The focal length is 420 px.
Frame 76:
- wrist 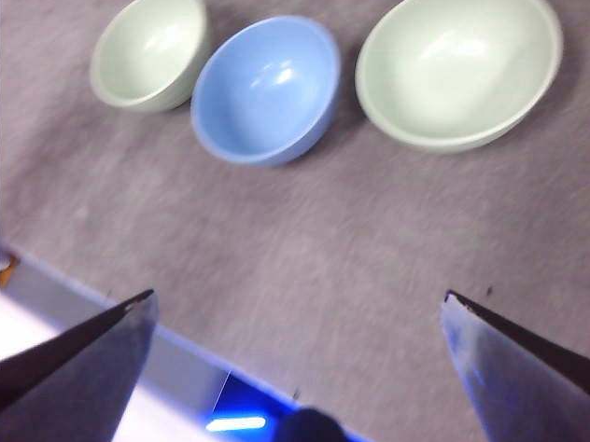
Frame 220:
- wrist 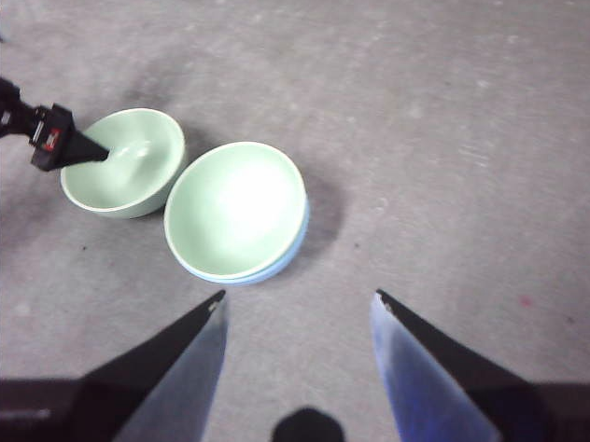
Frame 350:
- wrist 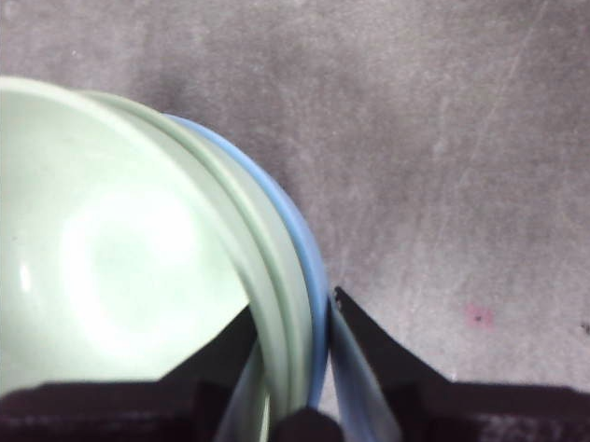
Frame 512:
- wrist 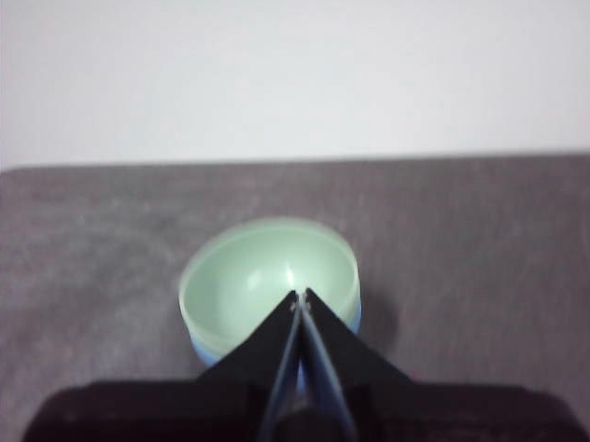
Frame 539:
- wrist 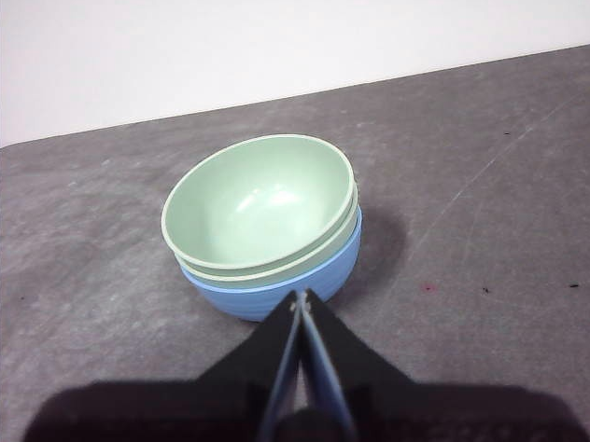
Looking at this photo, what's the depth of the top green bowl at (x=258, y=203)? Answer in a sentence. From the look of it, the top green bowl at (x=258, y=203) is 0.372 m from the camera.
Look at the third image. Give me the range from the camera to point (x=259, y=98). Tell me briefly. Looking through the camera, point (x=259, y=98) is about 0.190 m away.
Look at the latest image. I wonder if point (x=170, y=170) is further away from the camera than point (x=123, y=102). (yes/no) No
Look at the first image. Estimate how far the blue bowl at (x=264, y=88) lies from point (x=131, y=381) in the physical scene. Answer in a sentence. As the crow flies, point (x=131, y=381) to the blue bowl at (x=264, y=88) is 0.363 m.
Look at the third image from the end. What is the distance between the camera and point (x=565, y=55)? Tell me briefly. The z-distance from the camera to point (x=565, y=55) is 0.159 m.
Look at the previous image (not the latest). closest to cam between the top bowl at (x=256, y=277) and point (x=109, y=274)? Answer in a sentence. Comparing the top bowl at (x=256, y=277) with point (x=109, y=274), the nearer to the camera is the top bowl at (x=256, y=277).
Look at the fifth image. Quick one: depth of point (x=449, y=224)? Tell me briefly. The camera's distance to point (x=449, y=224) comes out to 0.352 m.
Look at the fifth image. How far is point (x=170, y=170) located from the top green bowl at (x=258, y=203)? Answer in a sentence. Point (x=170, y=170) and the top green bowl at (x=258, y=203) sit about 0.283 m from each other.
